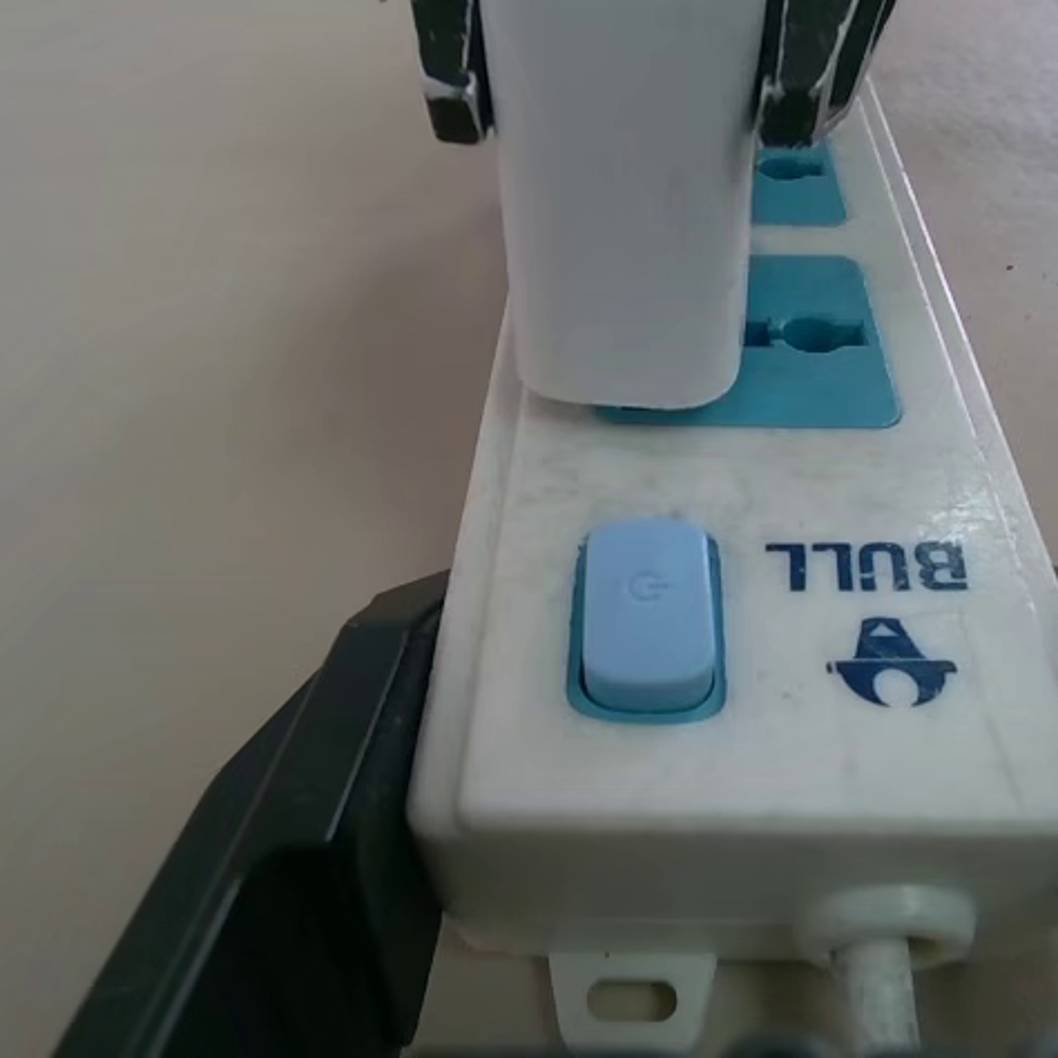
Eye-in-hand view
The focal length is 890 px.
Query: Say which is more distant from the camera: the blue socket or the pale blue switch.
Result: blue socket
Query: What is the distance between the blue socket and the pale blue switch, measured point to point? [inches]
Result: 1.5
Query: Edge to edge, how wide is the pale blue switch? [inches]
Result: 0.4
